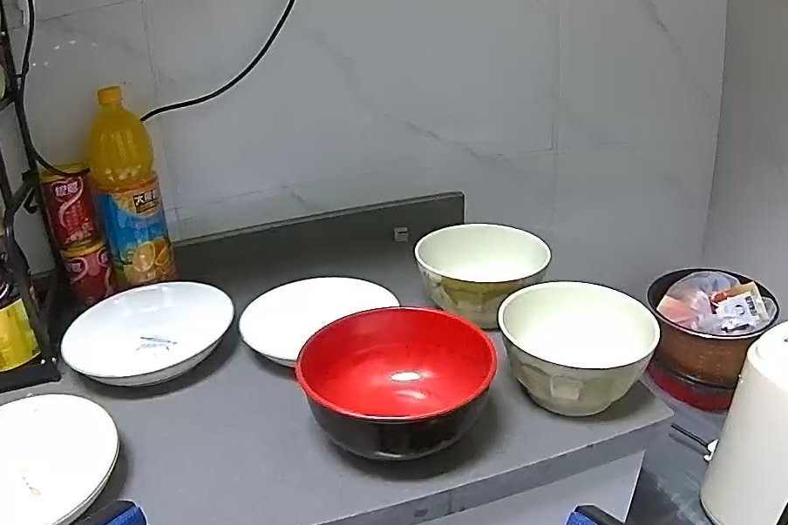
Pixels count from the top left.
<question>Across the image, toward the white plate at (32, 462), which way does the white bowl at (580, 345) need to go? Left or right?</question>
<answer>left</answer>
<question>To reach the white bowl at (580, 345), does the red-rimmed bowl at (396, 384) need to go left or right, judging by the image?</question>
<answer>right</answer>
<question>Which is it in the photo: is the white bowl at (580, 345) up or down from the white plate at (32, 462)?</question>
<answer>up</answer>
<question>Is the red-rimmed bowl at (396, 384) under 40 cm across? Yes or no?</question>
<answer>yes</answer>
